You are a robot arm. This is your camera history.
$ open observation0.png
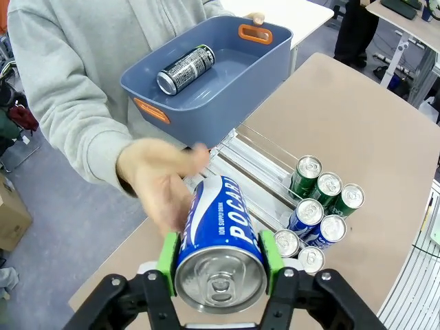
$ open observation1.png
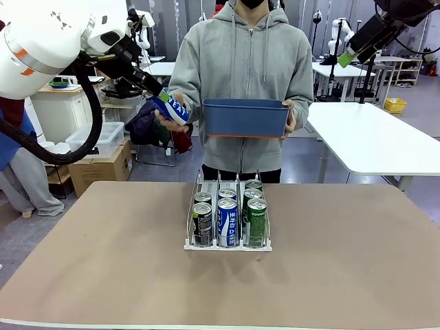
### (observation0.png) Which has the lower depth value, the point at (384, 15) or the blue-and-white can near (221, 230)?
I'd say the blue-and-white can near (221, 230).

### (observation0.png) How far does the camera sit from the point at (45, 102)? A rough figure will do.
Close to 359 millimetres.

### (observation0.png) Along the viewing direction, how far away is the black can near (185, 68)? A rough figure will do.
Approximately 439 millimetres.

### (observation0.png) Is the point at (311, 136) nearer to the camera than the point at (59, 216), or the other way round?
The point at (311, 136) sits closer.

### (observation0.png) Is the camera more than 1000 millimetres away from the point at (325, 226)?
no

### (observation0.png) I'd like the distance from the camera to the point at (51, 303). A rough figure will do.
Around 1210 millimetres.

